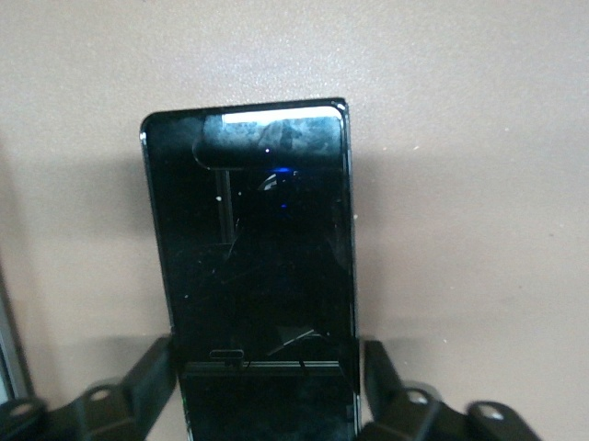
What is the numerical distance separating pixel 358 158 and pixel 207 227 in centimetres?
6.1

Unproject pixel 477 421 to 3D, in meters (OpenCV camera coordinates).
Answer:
(0.049, 0.054, 0.095)

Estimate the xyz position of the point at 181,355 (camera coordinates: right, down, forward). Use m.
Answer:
(-0.044, 0.051, 0.136)

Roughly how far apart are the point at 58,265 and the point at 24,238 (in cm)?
1.6

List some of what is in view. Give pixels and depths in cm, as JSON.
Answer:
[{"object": "phone", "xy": [253, 247], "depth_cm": 12.5}]

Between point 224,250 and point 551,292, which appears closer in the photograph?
point 224,250

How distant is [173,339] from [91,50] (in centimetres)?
10.9

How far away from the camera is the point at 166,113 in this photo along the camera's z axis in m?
0.118

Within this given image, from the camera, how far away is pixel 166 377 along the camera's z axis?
138 millimetres

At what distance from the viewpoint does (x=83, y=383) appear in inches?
6.05

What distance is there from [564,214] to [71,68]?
195 millimetres

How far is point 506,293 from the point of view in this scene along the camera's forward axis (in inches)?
5.84

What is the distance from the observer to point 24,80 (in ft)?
0.413

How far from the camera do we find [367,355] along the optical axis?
13.8cm

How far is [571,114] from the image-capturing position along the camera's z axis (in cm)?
13.3

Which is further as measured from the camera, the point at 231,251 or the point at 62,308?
the point at 62,308

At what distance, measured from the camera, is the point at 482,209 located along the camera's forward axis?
14.0 cm
